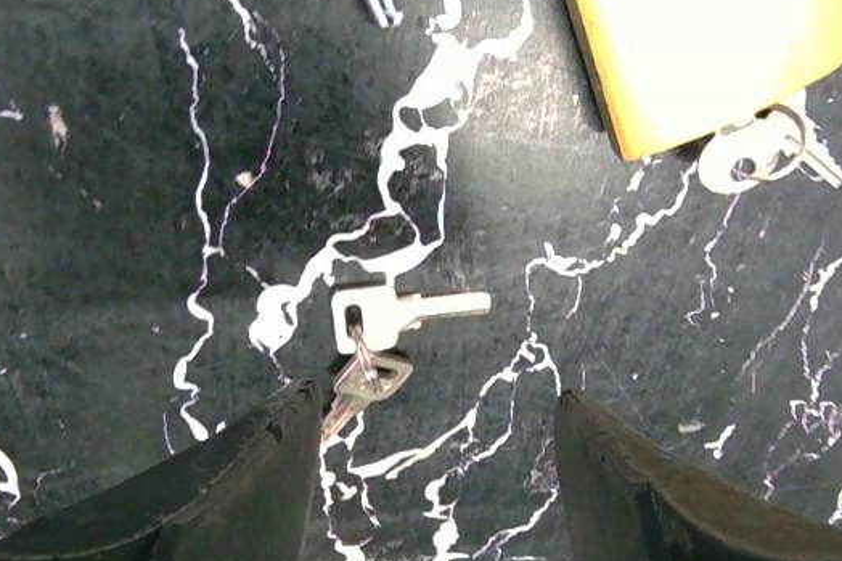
- If the image centre were the origin and the x-axis pointed left, would the brass padlock's x value be positive or negative?
- negative
- If a person has spotted the brass padlock, is looking rightward in the picture the right advice for finding the key seen at x=389, y=314?
- no
- If this picture were rotated 90 degrees clockwise, which of the brass padlock or the key seen at x=389, y=314 would be further left?
- the key
